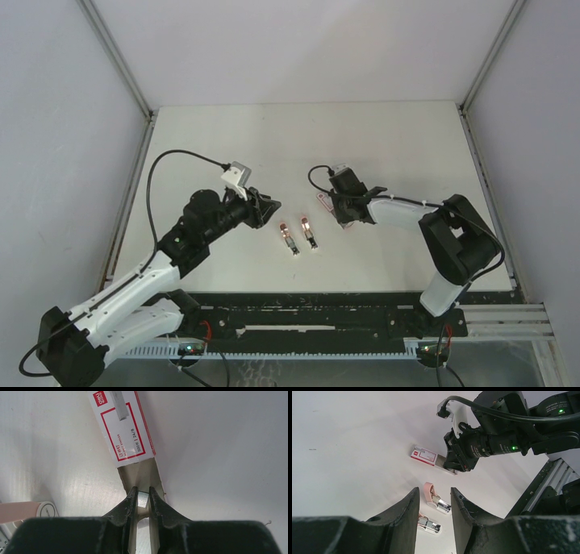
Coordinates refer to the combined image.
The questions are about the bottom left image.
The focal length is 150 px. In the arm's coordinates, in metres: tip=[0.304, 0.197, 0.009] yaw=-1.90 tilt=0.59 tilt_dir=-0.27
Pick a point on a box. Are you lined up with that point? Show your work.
Box: at (124, 428)
Spot straight below the gripper: (143, 488)
Offset right in the picture ≈ -0.015 m
Offset up in the picture ≈ 0.059 m
Picture right, in the arm's axes = (cos(yaw), sin(yaw)) = (cos(-1.90), sin(-1.90)) = (-0.323, -0.946)
Picture up, in the arm's axes = (-sin(yaw), cos(yaw)) = (0.946, -0.323)
Move = offset right · picture right + offset up · picture up = -0.015 · (-0.323, -0.946) + 0.059 · (0.946, -0.323) = (0.061, -0.005) m
Goal = tip + move = (0.304, 0.197) + (0.061, -0.005) = (0.365, 0.192) m
Distance to move = √(0.061² + (-0.005)²) = 0.061 m
Lined up (within 0.02 m)? 0.061 ≥ 0.02, so no
